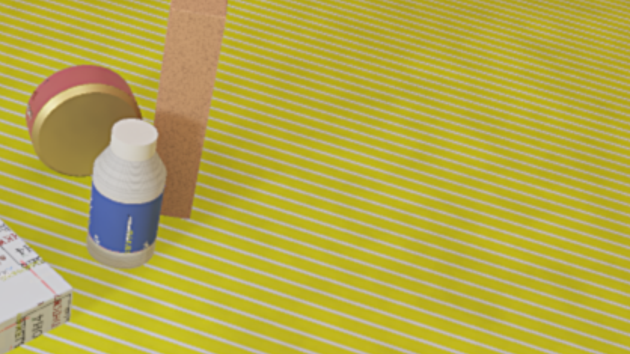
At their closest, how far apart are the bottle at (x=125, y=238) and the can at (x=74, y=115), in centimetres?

roughly 5.4 cm

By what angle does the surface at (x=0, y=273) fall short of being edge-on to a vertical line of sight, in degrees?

roughly 90 deg

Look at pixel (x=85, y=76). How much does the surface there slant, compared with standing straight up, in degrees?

roughly 86 deg

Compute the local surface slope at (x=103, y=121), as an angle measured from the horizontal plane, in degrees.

roughly 90 deg

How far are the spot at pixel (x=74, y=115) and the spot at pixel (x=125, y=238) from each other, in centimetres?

roughly 10.9 cm

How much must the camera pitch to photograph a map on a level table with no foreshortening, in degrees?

roughly 55 deg

